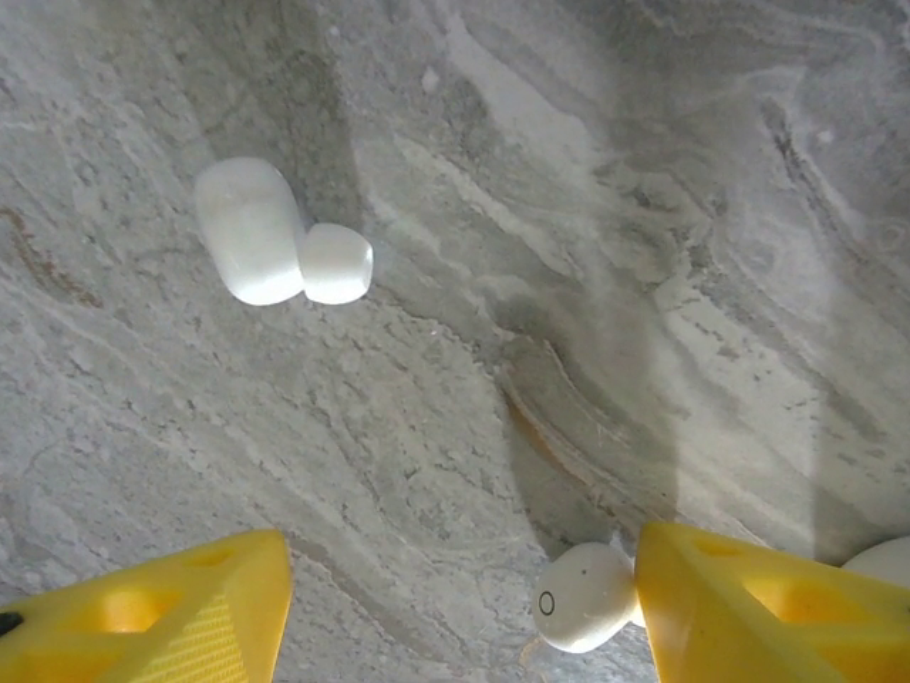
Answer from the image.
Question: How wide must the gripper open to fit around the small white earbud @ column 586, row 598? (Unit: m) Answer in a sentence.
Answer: A gripper closing on the small white earbud @ column 586, row 598 needs an opening of about 0.021 m.

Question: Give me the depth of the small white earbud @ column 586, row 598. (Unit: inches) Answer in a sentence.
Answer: The camera is separated from the small white earbud @ column 586, row 598 by 3.8 in.

